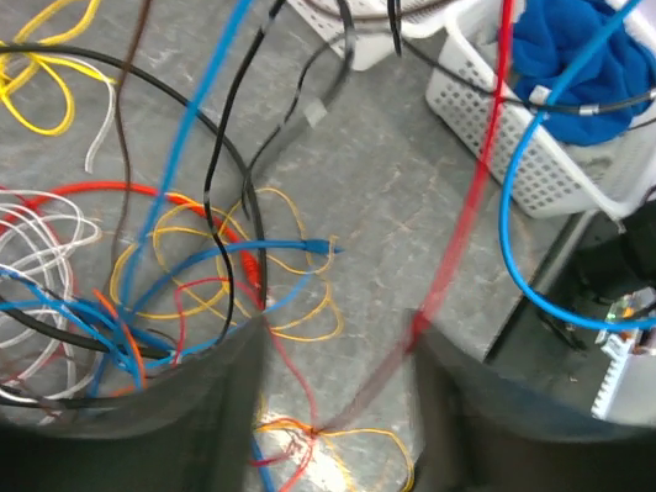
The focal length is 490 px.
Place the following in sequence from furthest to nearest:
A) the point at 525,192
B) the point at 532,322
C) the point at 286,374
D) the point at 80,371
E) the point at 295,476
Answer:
the point at 525,192, the point at 532,322, the point at 286,374, the point at 295,476, the point at 80,371

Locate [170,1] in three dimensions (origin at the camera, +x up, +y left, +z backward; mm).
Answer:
(234, 150, -472)

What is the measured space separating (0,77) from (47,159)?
0.226 ft

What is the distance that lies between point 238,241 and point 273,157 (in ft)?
0.309

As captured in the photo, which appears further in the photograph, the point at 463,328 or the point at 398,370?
the point at 463,328

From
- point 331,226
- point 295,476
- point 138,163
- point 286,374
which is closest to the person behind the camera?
point 295,476

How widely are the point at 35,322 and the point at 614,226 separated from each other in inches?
23.75

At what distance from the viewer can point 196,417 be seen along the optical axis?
74 mm

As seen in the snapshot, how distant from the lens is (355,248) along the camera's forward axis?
0.439m

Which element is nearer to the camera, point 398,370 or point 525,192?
point 398,370

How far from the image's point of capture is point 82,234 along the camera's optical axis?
1.159ft

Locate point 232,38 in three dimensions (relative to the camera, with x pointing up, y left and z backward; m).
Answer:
(0.203, 0.093, -0.480)

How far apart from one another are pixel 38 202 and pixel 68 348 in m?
0.108

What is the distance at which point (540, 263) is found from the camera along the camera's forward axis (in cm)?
52.4

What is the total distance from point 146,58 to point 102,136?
9.2cm

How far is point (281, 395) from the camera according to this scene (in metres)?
0.360

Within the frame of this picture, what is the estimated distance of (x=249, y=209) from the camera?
413mm

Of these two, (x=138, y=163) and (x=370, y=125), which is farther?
(x=370, y=125)

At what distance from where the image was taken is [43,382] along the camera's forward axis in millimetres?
305

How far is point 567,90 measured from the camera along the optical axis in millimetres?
501

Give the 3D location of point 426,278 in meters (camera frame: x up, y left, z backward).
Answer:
(-0.031, -0.093, -0.456)

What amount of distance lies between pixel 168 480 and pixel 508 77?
1.814ft

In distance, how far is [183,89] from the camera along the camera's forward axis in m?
0.437
